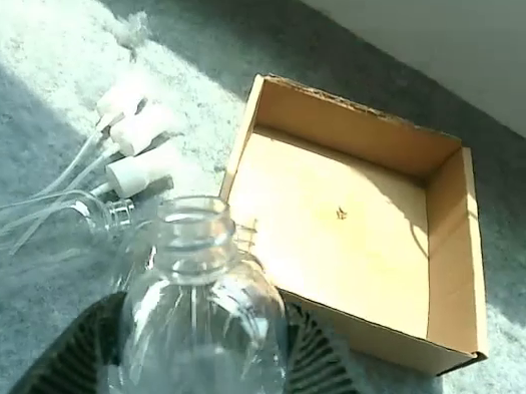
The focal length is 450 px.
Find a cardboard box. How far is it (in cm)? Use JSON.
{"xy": [353, 202], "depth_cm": 31.9}
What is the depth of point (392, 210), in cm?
32.3
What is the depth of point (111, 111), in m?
0.306
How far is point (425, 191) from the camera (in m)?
0.337
